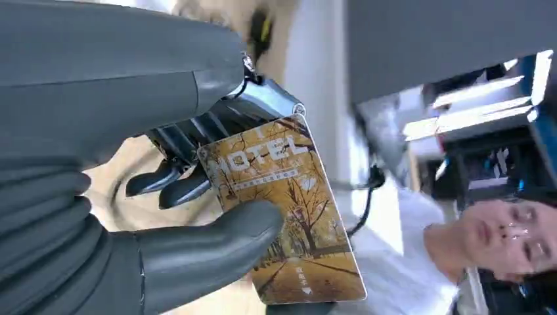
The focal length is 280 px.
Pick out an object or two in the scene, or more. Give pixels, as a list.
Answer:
- card (289, 209)

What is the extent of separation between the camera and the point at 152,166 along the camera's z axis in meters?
0.399

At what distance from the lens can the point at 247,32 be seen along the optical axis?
71.1 centimetres
